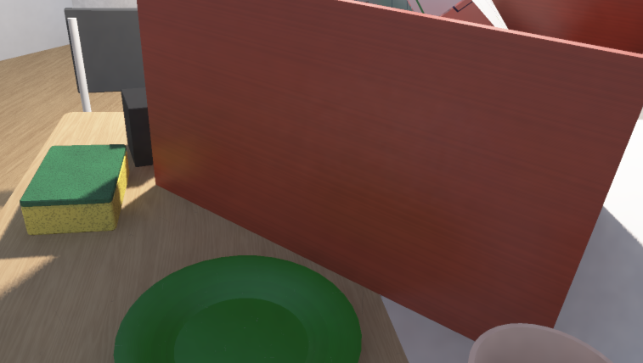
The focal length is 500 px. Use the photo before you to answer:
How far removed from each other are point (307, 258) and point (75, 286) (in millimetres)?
187

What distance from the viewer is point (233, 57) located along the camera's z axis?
40.7cm

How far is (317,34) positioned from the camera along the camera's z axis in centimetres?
35.3

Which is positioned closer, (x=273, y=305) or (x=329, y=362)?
(x=329, y=362)

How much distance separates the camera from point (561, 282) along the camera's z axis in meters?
0.316

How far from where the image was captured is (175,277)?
0.385m

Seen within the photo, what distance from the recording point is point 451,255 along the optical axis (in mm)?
356

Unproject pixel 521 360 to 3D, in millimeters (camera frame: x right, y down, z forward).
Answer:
(115, 103, 287)

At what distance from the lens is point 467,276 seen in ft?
1.164

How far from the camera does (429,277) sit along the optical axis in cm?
37.4

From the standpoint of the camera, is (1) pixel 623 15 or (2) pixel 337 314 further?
(1) pixel 623 15

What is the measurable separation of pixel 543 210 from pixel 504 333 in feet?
0.262

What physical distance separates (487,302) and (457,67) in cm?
16.6

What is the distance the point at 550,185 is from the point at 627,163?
47.2cm

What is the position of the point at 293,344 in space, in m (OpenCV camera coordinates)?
(-0.020, 0.115, 0.351)

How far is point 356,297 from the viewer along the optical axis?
405 mm

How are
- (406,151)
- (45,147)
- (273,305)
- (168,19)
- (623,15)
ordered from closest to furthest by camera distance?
(406,151) < (273,305) < (168,19) < (623,15) < (45,147)
